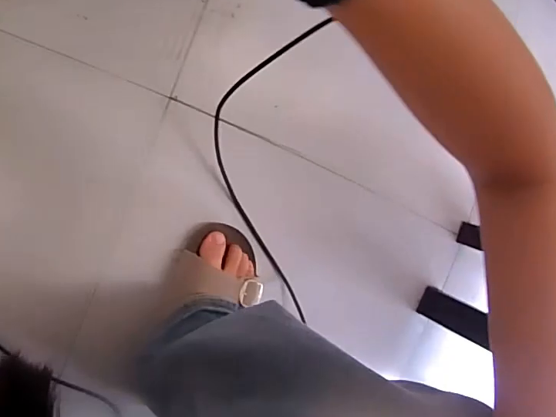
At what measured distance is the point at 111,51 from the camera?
1.493 feet

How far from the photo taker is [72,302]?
0.479 metres

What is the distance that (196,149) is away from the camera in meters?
0.520

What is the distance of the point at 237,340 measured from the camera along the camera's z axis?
14.43 inches

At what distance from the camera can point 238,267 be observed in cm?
53.7

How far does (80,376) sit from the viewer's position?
0.499 metres

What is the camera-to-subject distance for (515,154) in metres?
0.189

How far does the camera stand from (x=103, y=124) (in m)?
0.470

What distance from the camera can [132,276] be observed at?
0.505m
